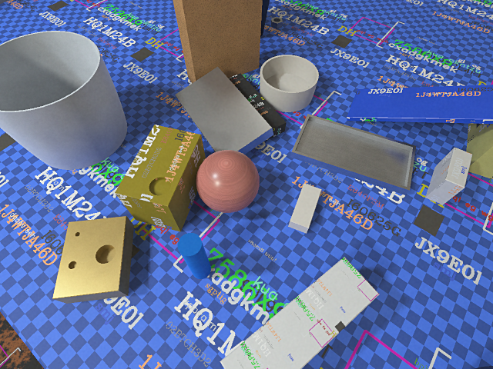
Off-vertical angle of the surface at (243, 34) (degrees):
0 degrees
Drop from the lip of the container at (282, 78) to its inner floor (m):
0.03 m
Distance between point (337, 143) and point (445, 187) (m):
0.13 m
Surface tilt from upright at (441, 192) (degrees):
0 degrees
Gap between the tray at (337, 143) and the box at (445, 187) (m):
0.02 m
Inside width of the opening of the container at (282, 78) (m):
0.08 m
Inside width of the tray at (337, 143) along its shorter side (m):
0.07 m
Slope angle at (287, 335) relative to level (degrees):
0 degrees
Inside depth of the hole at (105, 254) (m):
0.01 m
